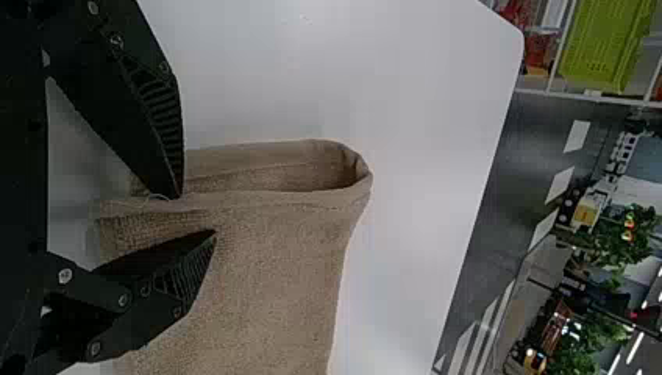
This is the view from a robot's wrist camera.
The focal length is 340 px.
### how far away is point (x=253, y=207) from the camera in this shot
Use cm. Digits only.
18.6

### Between point (x=565, y=180) and point (x=41, y=291), what's closest to the camera?
point (x=41, y=291)

### how far is it point (x=637, y=125) to point (x=41, y=291)
Use cm. Digits only.
1455.5

